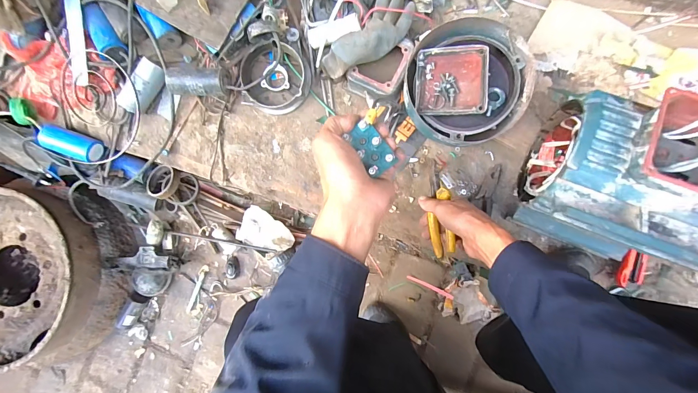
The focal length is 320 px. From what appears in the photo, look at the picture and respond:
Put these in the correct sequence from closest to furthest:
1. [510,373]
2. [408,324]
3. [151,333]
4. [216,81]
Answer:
[510,373], [216,81], [408,324], [151,333]

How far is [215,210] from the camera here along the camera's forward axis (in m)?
0.79

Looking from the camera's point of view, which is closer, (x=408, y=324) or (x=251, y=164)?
(x=251, y=164)

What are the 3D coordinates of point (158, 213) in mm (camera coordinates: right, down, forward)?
(-472, 43, 790)

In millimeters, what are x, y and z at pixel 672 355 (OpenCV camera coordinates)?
(231, 114, 227)

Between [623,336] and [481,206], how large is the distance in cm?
33.6

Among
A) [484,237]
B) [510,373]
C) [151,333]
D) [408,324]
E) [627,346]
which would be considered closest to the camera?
[627,346]

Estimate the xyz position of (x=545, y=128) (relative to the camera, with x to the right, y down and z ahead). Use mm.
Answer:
(333, -114, 537)

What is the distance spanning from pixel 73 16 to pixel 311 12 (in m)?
0.46

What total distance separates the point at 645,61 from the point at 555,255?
373mm

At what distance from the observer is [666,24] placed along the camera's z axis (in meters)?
0.56

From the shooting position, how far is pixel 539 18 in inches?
22.93

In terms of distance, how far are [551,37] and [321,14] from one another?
42.7cm

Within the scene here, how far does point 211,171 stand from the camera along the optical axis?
0.66 metres

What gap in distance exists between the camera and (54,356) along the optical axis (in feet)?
2.49

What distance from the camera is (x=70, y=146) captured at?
65.3 cm

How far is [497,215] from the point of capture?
0.57m

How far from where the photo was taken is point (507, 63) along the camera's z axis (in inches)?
20.56

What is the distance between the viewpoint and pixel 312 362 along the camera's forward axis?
270 millimetres

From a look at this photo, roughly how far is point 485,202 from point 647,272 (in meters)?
0.29

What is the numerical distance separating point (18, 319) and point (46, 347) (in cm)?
11.8

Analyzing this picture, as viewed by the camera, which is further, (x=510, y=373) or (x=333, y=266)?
(x=510, y=373)

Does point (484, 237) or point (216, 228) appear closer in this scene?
point (484, 237)
